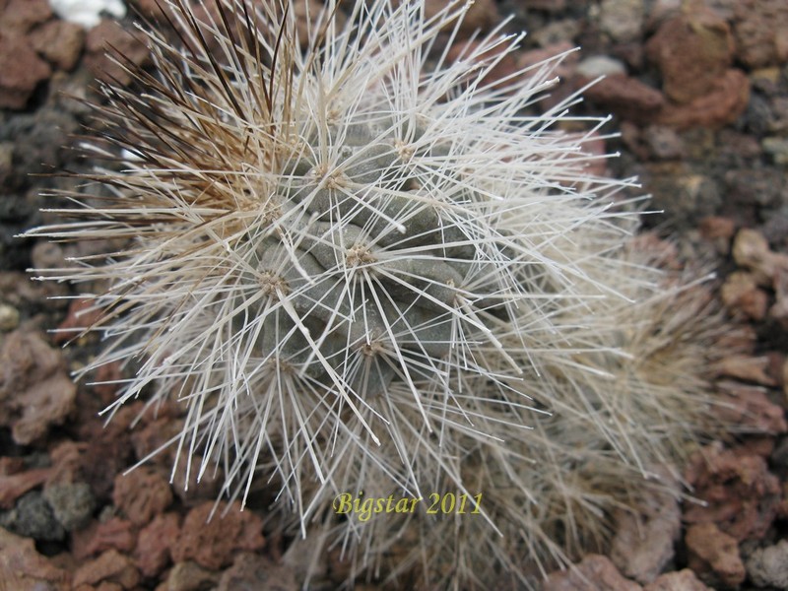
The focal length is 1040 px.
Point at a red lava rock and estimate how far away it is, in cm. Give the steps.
Location: (648, 534)
Edge pixels: (628, 576), (673, 478)
Apparent span = sqrt((673 - 628)**2 + (576 - 478)**2) = 108 px
Real span ~ 2.1 cm
Distance = focal length * real span / apparent span = 1040 * 2.1 / 108 = 20.2 cm
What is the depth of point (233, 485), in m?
0.209
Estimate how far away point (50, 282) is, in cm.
22.6
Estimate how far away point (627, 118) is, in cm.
25.1
